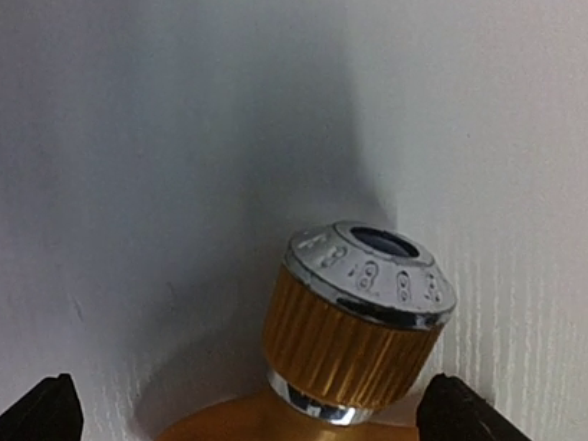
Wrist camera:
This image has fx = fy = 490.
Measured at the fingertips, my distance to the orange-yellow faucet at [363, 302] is 33 mm.
